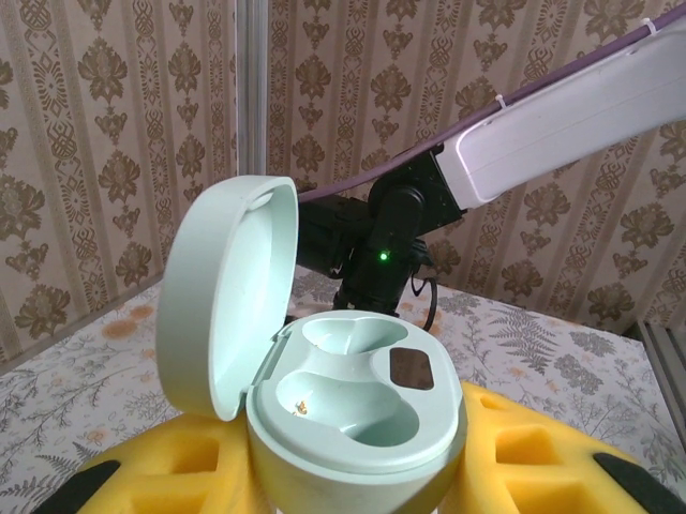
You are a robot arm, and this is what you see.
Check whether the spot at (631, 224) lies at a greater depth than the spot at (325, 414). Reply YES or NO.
YES.
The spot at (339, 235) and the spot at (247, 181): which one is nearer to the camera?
spot at (247, 181)
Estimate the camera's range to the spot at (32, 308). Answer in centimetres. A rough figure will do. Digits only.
50
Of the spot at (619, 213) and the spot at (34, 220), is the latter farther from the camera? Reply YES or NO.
NO.
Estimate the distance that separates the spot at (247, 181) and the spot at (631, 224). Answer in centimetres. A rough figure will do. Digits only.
71
